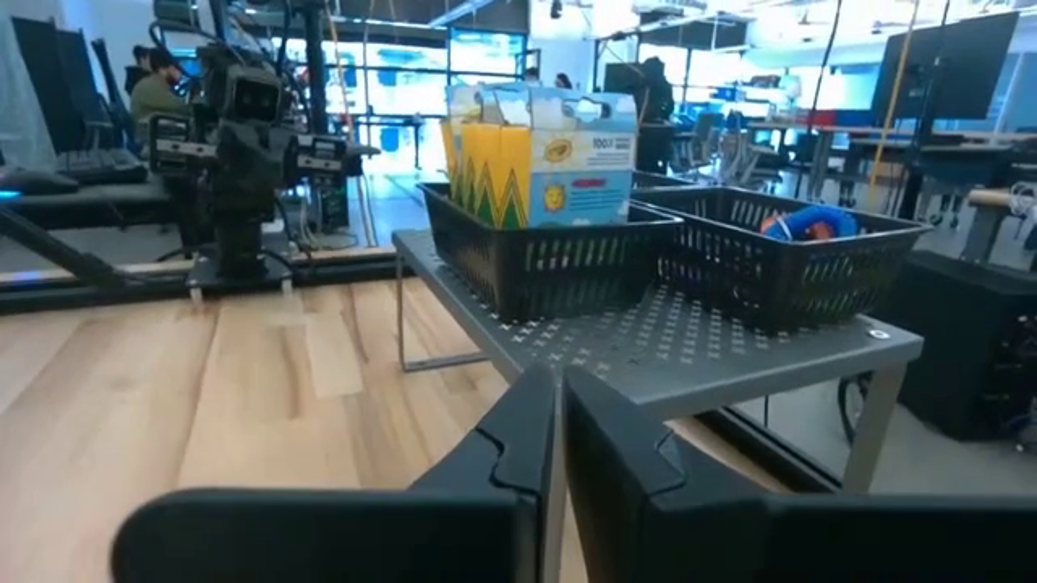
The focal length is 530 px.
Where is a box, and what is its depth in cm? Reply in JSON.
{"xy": [548, 143], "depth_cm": 25.3}
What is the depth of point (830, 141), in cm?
311.1
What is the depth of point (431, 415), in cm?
43.7
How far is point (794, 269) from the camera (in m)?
0.258
